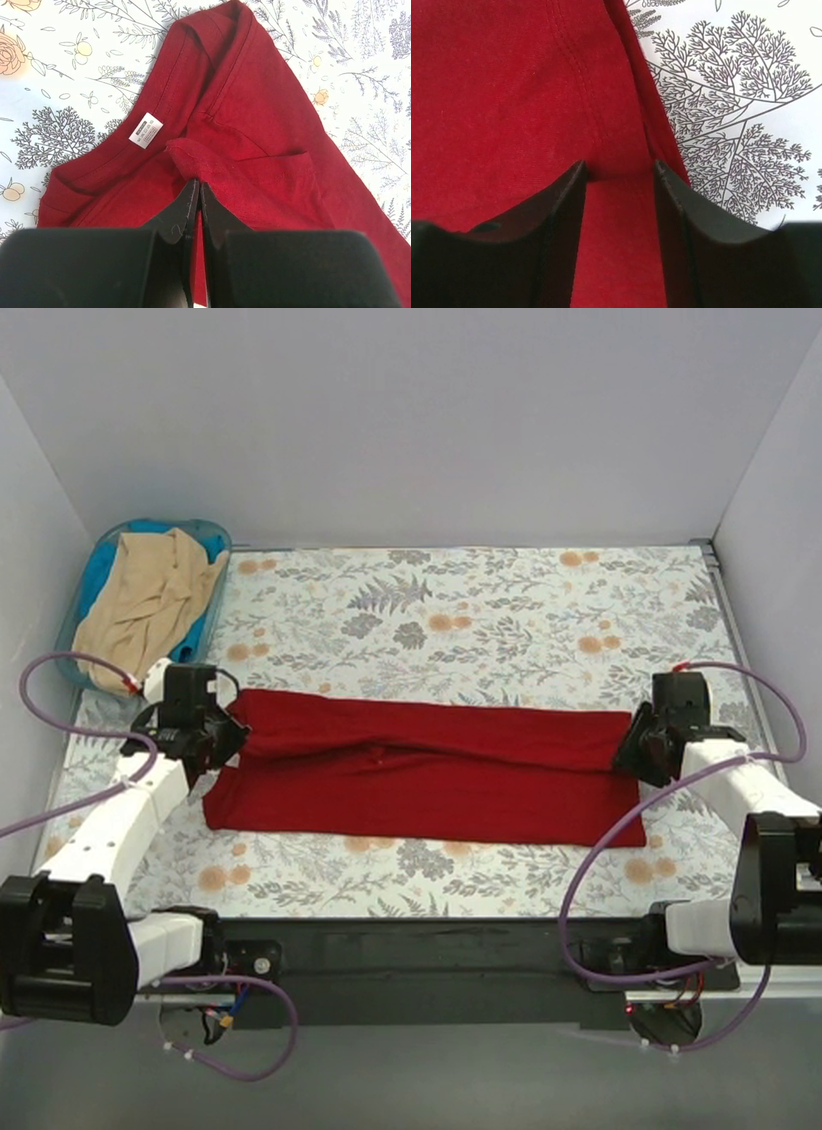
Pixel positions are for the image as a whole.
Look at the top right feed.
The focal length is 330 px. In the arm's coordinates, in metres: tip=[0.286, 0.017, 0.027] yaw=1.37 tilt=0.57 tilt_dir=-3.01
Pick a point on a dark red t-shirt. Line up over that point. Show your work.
Dark red t-shirt: at (480, 90)
Where the gripper would land: (623, 158)
Offset right in the image ≈ -0.074 m
Offset up in the image ≈ 0.030 m
Image right, in the arm's axes = (cos(yaw), sin(yaw)) = (cos(1.37), sin(1.37)) = (0.199, 0.980)
Image up, in the arm's axes = (-sin(yaw), cos(yaw)) = (-0.980, 0.199)
Move = offset right × image right + offset up × image up = -0.074 × (0.199, 0.980) + 0.030 × (-0.980, 0.199) = (-0.044, -0.067) m
Target = tip + move = (0.286, 0.017) + (-0.044, -0.067) = (0.242, -0.050) m
Distance to move = √((-0.044)² + (-0.067)²) = 0.080 m
Lined up to begin with (within 0.02 m)? 0.080 ≥ 0.02, so no
